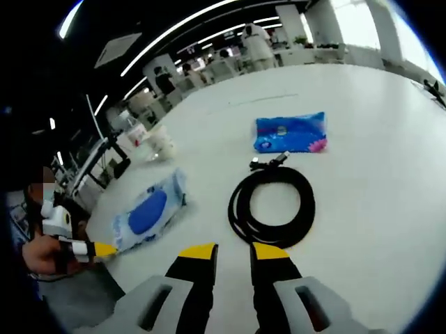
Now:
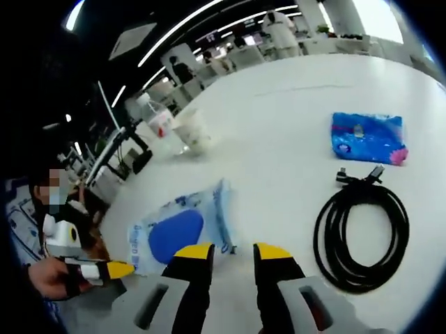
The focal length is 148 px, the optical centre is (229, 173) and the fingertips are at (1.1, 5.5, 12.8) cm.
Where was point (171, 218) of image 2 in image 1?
[144, 202]
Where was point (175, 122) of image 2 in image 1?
[147, 134]
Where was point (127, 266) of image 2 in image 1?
[112, 248]
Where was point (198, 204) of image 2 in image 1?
[162, 186]
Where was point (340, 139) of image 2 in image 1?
[264, 138]
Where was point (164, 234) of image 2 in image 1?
[140, 215]
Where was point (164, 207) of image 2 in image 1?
[140, 195]
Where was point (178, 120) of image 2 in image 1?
[150, 132]
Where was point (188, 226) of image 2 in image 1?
[156, 203]
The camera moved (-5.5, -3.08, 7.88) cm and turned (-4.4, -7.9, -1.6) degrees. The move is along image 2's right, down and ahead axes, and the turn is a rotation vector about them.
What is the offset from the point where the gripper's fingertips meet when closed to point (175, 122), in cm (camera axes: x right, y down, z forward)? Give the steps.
Match in image 1: (147, 134)
Lens distortion: too large to triangulate
Depth ≈ 28.8 cm
Right of the camera ≈ -11.5 cm
Down from the camera ≈ -11.0 cm
Offset = (right, down, depth) − fingertips = (-11.5, -11.0, 28.8) − (1.1, 5.5, 12.8) = (-12.6, -16.5, 16.0) cm
If I closed now, would that point be between the fingertips? no
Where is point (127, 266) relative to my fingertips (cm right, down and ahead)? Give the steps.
Match in image 1: (112, 248)
Lens distortion: too large to triangulate
Depth ≈ 15.6 cm
Right of the camera ≈ -16.1 cm
Down from the camera ≈ 14.7 cm
Offset = (right, down, depth) − fingertips = (-16.1, 14.7, 15.6) − (1.1, 5.5, 12.8) = (-17.2, 9.2, 2.8) cm
If I closed now, would that point be between the fingertips? no
